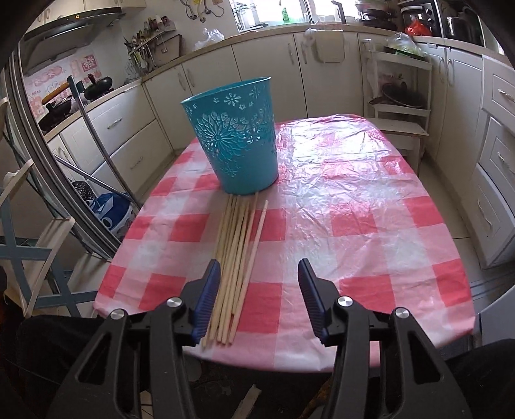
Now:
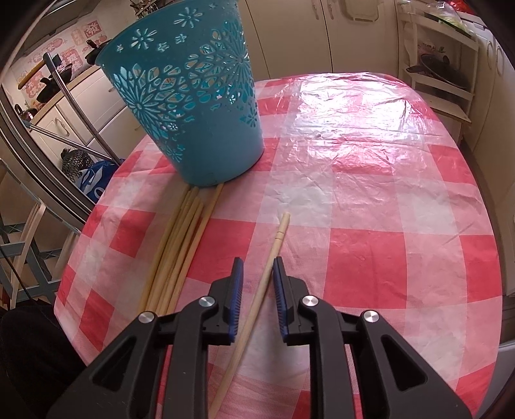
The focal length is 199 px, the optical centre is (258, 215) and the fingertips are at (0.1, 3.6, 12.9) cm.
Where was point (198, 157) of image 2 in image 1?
[247, 173]
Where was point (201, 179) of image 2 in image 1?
[245, 189]
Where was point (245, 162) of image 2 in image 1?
[271, 178]
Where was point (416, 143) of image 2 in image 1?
[370, 158]
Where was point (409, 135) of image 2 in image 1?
[366, 154]
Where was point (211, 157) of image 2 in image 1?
[255, 174]
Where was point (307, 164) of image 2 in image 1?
[307, 177]
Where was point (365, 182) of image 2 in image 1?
[343, 183]
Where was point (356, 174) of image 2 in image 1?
[336, 179]
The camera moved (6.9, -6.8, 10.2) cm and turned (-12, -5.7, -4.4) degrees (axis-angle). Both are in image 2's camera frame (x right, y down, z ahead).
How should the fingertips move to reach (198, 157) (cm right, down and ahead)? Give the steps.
Same point in image 1: (247, 173)
Lens distortion: small
With the camera's turn undone = (247, 173) rotated by (12, 5.7, 4.4) degrees = (272, 127)
Shift in x = 272 − 198 = 74 px
Pixels from centre = 272 − 258 = 14 px
Depth = (focal length × move right − pixels from centre × move ahead) ÷ shift = (199 × 6.9 − 14 × 10.2) ÷ 74 = (1373.1 − 142.8) ÷ 74 = 1230.3 ÷ 74 = 16.6 cm
Right of the camera ≈ -5.4 cm
Down from the camera ≈ -5.2 cm
From the fingertips = (right, down, depth) − fingertips = (-5.4, -5.2, 16.6) − (0.1, 3.6, 12.9) = (-5.5, -8.8, 3.7) cm
If I closed now, would that point be between the fingertips? no
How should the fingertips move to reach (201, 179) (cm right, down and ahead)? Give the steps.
Same point in image 1: (245, 189)
Lens distortion: small
With the camera's turn undone = (245, 189) rotated by (12, 5.7, 4.4) degrees = (269, 145)
Shift in x = 269 − 201 = 68 px
Pixels from centre = 269 − 258 = 11 px
Depth = (focal length × move right − pixels from centre × move ahead) ÷ shift = (199 × 6.9 − 11 × 10.2) ÷ 68 = (1373.1 − 112.2) ÷ 68 = 1260.9 ÷ 68 = 18.5 cm
Right of the camera ≈ -5.5 cm
Down from the camera ≈ -3.5 cm
From the fingertips = (right, down, depth) − fingertips = (-5.5, -3.5, 18.5) − (0.1, 3.6, 12.9) = (-5.6, -7.1, 5.6) cm
If I closed now, would that point be between the fingertips? no
